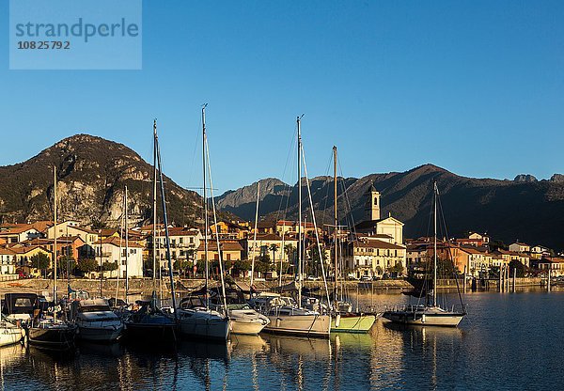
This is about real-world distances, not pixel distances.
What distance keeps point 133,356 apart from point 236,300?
11919 millimetres

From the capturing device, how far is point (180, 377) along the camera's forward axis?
3309 centimetres

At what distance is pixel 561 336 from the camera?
171 feet

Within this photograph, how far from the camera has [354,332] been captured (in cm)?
4712

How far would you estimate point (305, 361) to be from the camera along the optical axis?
37.1 meters

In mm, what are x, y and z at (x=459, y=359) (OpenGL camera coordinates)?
(9887, -9153, -39438)

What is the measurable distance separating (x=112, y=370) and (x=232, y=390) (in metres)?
7.02

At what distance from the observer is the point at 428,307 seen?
55.5 meters

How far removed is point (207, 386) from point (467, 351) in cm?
1821

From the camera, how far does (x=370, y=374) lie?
34125mm

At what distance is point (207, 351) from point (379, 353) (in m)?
9.74

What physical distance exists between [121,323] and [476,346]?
72.5 ft

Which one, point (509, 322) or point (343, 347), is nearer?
point (343, 347)

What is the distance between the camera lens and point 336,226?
49.6m

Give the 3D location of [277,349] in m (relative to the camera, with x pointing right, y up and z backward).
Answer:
(-0.24, -8.80, -40.47)

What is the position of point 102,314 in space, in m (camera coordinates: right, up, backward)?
(-10.81, -7.18, -42.66)

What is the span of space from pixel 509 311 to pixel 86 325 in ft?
155

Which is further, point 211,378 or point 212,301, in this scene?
point 212,301

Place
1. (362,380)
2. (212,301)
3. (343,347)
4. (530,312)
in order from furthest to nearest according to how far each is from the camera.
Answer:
1. (530,312)
2. (212,301)
3. (343,347)
4. (362,380)

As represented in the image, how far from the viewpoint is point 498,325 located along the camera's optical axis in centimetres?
5816

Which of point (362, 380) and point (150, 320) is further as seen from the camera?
point (150, 320)

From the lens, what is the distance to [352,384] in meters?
31.8

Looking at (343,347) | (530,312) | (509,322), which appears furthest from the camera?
(530,312)
